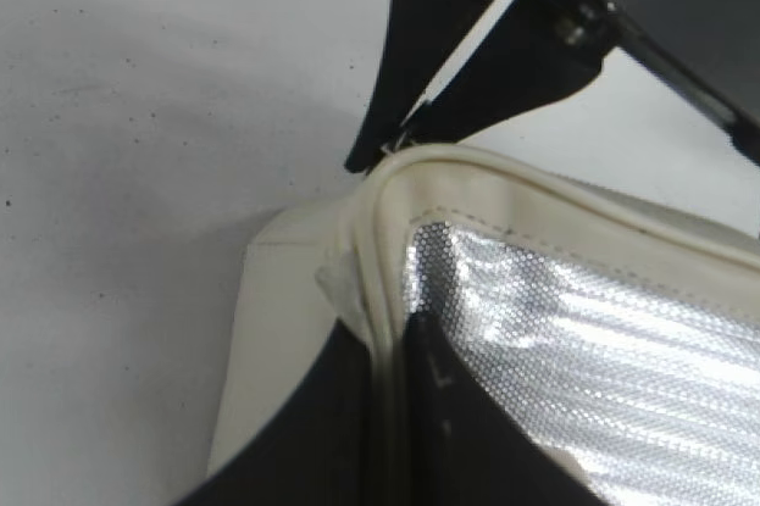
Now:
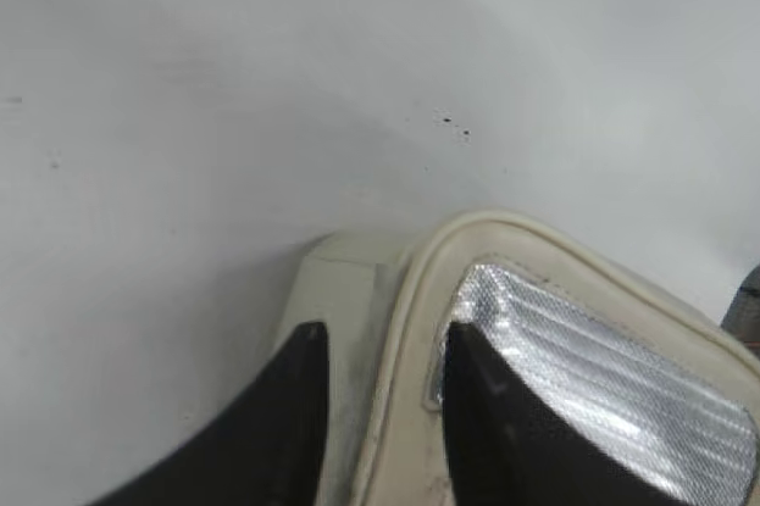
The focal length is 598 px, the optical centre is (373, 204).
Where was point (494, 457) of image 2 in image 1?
on the gripper
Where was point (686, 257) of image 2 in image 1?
[714, 143]
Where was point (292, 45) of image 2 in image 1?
[186, 25]
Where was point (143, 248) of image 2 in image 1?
[77, 314]
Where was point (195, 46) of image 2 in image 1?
[68, 58]
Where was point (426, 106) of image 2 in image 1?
[368, 53]
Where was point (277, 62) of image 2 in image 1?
[174, 50]
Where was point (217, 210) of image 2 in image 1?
[154, 244]
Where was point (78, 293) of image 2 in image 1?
[16, 389]
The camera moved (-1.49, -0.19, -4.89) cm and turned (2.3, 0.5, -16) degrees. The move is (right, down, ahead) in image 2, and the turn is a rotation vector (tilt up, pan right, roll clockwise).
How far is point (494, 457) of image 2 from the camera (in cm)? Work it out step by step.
Same point in image 1: it moves with the camera, so can't triangulate
Depth ≈ 7.9 cm
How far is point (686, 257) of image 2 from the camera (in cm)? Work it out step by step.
Same point in image 1: (714, 143)
Lens distortion: small
Corrected for the turn = (714, 143) rotated by (-2.3, -0.5, 16) degrees = (707, 262)
Parallax in x = 707 - 686 = 21 px
Pixels from centre = 707 - 373 = 334 px
Depth = (focal length * move right - pixels from centre * move ahead) / parallax = (598 * (-1.49) - 334 * (-4.89)) / 21 = (-891.02 - (-1633.26)) / 21 = 742.24 / 21 = 35.3 cm
